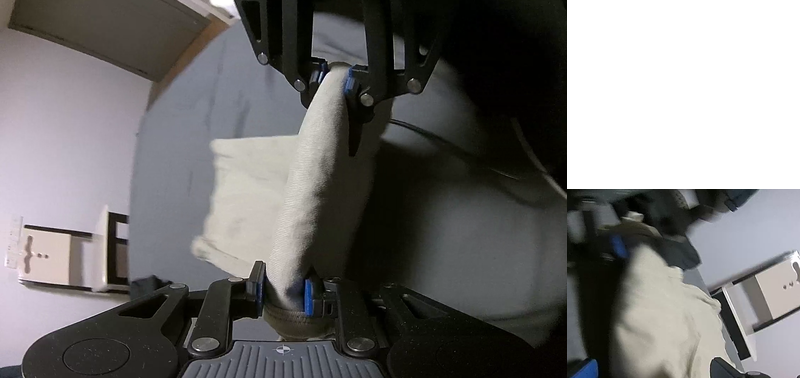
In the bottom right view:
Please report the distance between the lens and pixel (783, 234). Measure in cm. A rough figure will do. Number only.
148
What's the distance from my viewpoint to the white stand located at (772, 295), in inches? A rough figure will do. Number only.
59
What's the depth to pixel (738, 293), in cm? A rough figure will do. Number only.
157
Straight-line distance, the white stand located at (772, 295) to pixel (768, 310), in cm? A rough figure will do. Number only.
10
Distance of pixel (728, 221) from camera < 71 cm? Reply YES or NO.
NO
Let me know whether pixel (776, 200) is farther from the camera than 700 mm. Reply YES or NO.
YES
